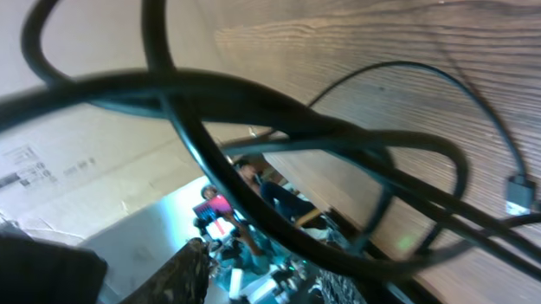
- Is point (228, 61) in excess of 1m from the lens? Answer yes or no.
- no
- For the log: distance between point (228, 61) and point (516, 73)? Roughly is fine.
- 0.64m
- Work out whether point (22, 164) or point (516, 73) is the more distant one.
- point (22, 164)
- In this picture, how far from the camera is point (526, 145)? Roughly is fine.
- 0.17m
